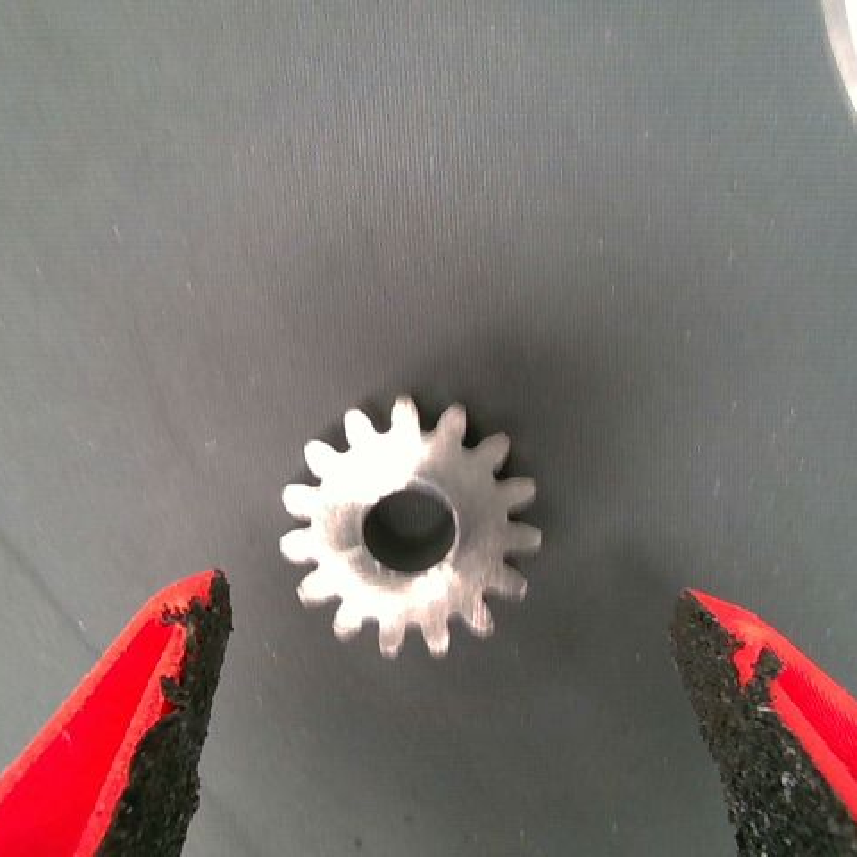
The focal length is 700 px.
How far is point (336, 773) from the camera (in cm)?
14.1
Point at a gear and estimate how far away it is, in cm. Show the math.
Position in the image: (399, 459)
Edge pixels: (410, 399), (410, 625)
Size in the image = 625 - 399 = 226 px
Real size ≈ 4.3 cm
Distance from the camera = focal length × real size / size in the image = 700 × 4.3 / 226 = 13.3 cm
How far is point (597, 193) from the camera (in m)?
0.126
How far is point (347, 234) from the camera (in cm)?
12.9
